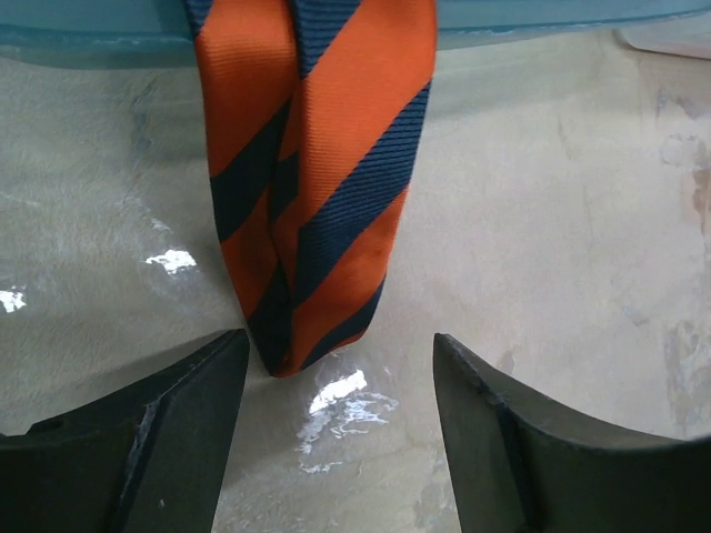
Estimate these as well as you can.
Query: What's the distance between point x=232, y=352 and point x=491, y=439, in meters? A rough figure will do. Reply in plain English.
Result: Estimated: 0.08 meters.
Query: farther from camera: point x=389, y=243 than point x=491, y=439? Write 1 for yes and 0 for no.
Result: 1
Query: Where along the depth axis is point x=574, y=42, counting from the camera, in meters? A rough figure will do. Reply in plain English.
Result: Point x=574, y=42 sits about 0.26 meters away.
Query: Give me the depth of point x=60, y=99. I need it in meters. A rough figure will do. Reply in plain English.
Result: I'd say 0.13 meters.
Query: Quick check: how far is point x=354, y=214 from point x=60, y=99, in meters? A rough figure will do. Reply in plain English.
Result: Somewhere around 0.10 meters.
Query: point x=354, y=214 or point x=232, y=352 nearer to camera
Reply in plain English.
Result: point x=354, y=214
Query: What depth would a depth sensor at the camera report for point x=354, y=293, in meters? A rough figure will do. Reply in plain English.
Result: Roughly 0.13 meters from the viewpoint.
